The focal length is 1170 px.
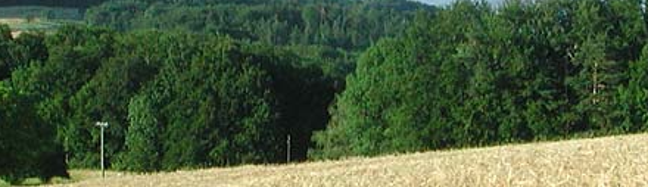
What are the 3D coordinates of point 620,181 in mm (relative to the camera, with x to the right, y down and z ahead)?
(2210, 658, 8624)

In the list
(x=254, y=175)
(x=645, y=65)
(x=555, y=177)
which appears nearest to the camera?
(x=555, y=177)

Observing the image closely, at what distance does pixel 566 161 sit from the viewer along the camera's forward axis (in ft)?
44.1

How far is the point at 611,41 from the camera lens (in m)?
67.1

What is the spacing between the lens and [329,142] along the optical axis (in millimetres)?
75595

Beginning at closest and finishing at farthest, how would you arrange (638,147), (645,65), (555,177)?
(555,177) < (638,147) < (645,65)

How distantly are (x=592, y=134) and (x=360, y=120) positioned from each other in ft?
48.5

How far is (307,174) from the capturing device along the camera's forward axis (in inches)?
1002

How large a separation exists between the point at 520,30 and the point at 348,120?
1215cm

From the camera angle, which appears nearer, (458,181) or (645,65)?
(458,181)

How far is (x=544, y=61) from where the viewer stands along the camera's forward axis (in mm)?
69445

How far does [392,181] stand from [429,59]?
59.3 meters

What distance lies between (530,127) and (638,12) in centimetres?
983

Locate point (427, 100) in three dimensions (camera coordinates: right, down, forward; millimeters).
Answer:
(6245, 443, 70104)

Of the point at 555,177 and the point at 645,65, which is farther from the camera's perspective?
the point at 645,65

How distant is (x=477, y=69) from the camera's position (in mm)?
69491

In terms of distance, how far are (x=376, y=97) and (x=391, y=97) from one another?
1032mm

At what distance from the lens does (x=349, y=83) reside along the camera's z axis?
76.4 metres

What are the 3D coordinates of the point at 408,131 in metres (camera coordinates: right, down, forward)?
(5.03, 2.27, 69.20)

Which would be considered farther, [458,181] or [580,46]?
[580,46]

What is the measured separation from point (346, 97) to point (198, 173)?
1338 inches

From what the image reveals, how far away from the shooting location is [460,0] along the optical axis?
79.4 meters

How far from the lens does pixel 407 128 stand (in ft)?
227
